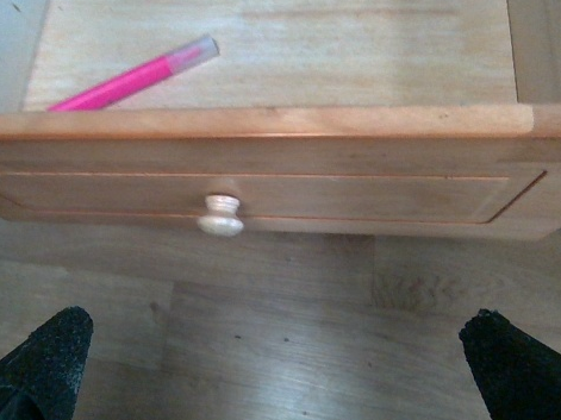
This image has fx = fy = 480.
How far apart are the jaw tips and the drawer at <405, 83>? [inches]
9.4 inches
Would the gripper still be short of the pink marker after advancing 20 inches in the direction it points?
no
Say whether the arm needs to shift left or right to align with the pink marker.
left
